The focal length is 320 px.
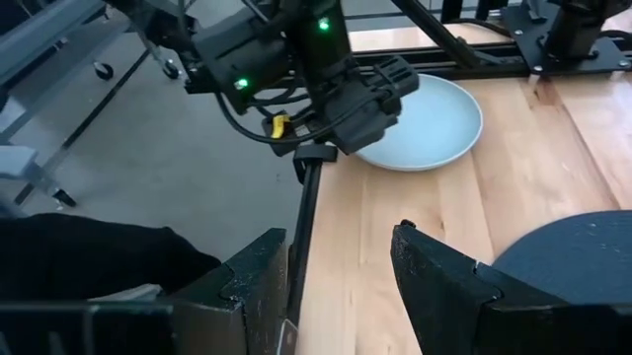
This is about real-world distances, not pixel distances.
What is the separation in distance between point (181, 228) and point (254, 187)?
1.206 ft

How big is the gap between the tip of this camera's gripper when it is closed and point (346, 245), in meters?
0.262

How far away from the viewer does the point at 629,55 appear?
1.528ft

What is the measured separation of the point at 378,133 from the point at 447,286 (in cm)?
25.6

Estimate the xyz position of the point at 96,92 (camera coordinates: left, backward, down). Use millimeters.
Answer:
(1593, -2318, -641)

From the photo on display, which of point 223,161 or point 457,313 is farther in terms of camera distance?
point 223,161

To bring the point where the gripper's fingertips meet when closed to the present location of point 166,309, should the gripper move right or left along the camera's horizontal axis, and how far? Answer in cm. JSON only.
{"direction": "left", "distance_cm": 2.6}

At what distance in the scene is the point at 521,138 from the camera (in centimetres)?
41.8

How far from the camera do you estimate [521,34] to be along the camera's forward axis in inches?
20.39

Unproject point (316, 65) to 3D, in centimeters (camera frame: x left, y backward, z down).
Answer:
(-0.3, -29.9, -10.7)

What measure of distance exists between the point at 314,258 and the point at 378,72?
0.703 feet

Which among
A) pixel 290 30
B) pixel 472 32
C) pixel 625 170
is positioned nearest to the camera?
pixel 290 30

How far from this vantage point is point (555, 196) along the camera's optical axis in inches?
14.13

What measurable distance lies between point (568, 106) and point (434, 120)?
0.597 feet

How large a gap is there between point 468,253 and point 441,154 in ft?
0.451

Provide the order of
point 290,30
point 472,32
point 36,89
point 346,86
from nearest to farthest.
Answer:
1. point 290,30
2. point 346,86
3. point 472,32
4. point 36,89

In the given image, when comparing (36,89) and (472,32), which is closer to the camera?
(472,32)

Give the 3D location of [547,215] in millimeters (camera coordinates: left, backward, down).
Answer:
(-257, -346, 40)

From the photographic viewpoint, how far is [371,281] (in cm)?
33.2

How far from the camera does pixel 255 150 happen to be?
1.654 metres

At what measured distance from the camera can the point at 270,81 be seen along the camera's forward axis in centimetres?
29.1

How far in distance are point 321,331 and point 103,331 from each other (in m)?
0.308

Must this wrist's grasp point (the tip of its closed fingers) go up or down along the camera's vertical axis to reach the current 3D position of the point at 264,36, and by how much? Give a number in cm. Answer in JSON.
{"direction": "up", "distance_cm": 13.9}

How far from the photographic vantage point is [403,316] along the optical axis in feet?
1.006

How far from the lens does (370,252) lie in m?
0.353

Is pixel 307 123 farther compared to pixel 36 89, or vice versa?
pixel 36 89

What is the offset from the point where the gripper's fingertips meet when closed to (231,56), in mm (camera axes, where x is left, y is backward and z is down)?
(80, -158, -122)
